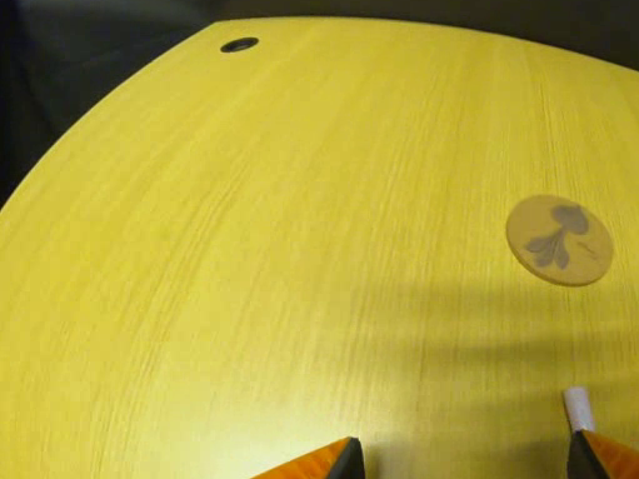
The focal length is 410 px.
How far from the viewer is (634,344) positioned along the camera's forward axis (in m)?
0.159

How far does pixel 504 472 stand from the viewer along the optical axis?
0.442ft

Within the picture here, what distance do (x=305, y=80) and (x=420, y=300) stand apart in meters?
0.273

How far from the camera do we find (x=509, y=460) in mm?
138

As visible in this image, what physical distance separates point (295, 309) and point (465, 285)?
0.297 ft

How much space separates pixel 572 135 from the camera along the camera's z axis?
0.276 metres

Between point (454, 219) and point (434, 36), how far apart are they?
0.332 m

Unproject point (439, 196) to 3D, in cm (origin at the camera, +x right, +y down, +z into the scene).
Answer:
(7.4, -3.1, 24.1)

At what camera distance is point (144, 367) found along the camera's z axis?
0.196 metres

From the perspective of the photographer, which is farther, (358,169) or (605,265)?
(358,169)

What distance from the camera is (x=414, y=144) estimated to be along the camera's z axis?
0.908ft

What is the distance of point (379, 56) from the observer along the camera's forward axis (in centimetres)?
38.3

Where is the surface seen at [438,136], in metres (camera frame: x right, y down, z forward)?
(0.083, -0.089, 0.281)

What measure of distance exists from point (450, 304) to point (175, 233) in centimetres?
17.8

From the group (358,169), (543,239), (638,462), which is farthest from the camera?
(358,169)

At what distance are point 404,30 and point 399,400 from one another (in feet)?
1.542

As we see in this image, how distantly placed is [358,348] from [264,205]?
0.393 feet

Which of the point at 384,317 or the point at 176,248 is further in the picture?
the point at 176,248

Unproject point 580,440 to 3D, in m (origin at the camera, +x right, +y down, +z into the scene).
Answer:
(0.085, 0.080, 0.099)

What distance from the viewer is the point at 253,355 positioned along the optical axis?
0.191 meters

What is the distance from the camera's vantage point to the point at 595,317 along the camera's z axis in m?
0.174

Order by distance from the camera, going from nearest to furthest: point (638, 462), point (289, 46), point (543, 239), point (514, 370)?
point (638, 462)
point (514, 370)
point (543, 239)
point (289, 46)

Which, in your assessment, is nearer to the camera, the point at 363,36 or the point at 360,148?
the point at 360,148
